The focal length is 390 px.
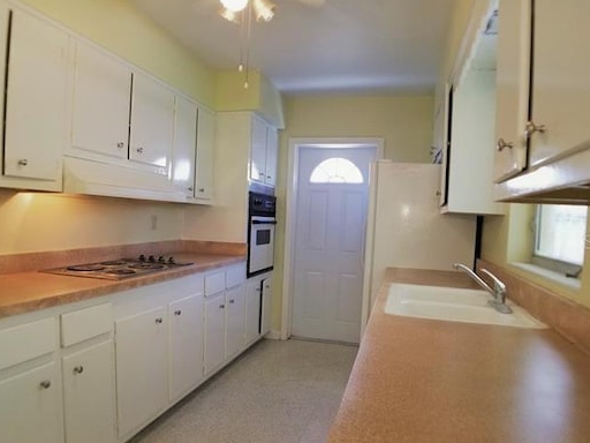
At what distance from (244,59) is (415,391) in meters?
3.06

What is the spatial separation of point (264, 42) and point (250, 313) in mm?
2268

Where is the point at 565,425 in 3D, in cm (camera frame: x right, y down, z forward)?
(45, 34, 63)

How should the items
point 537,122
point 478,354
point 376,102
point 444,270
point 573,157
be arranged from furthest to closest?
point 376,102 > point 444,270 > point 478,354 > point 537,122 > point 573,157

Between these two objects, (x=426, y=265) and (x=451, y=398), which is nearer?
(x=451, y=398)

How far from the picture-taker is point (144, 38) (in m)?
2.63

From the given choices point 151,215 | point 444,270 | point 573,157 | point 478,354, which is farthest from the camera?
point 151,215

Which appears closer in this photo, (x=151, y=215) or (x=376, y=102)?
(x=151, y=215)

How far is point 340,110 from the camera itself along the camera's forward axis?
400 cm

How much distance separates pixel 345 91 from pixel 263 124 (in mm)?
872

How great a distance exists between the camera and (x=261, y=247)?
3731 mm

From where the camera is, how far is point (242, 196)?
11.5 feet

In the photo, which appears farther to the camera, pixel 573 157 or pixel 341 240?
pixel 341 240

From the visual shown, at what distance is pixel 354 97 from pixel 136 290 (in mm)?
2877

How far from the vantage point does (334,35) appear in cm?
273

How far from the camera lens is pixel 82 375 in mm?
1723

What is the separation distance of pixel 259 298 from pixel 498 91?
308 cm

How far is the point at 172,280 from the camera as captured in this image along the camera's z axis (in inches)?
93.6

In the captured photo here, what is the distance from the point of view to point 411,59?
305cm

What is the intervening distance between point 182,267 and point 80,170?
0.82 metres

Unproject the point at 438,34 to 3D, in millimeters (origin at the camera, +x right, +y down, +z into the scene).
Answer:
(956, -1241, 2640)

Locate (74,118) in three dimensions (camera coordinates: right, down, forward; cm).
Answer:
(-115, -53, 208)

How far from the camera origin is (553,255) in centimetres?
162
